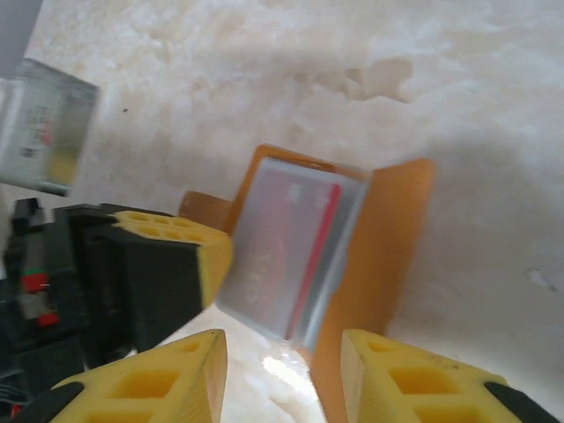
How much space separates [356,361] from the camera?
76mm

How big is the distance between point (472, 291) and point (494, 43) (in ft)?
0.401

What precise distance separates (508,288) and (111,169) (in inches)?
12.31

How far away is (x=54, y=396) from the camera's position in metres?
0.061

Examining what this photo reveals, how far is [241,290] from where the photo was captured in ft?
0.667

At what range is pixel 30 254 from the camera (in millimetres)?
127

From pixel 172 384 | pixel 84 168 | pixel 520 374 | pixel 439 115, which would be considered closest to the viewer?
pixel 172 384

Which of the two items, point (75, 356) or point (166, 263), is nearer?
point (75, 356)

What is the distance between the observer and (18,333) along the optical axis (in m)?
0.113

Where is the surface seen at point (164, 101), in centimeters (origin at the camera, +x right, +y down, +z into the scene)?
(-10.1, -9.7, 29.5)

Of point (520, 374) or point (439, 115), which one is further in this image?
point (439, 115)

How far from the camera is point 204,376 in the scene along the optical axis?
7.2 centimetres

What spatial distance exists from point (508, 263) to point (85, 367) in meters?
0.177

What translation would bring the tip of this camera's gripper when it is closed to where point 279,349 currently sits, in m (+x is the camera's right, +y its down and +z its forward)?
(-0.002, 0.042, 0.105)

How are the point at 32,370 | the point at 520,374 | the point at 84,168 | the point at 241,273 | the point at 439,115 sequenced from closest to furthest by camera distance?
the point at 32,370 < the point at 520,374 < the point at 439,115 < the point at 241,273 < the point at 84,168

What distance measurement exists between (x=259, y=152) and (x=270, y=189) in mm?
38

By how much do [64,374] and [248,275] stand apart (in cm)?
10.2

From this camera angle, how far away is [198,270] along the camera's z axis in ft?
0.544

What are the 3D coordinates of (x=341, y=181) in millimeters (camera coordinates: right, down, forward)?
(31, -18, 184)

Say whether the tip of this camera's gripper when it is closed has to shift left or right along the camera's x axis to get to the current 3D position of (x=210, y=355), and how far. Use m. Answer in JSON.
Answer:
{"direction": "left", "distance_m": 0.017}

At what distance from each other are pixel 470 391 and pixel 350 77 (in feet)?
0.612

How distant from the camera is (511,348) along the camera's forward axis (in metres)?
0.145

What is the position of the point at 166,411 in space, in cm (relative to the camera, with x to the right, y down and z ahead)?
(-1.9, 3.2, 5.6)

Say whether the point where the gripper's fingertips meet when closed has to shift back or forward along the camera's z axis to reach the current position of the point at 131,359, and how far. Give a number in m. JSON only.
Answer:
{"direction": "back", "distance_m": 0.020}

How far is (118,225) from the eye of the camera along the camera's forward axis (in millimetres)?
159

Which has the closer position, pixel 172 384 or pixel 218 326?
pixel 172 384

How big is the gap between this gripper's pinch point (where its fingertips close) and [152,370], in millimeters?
36
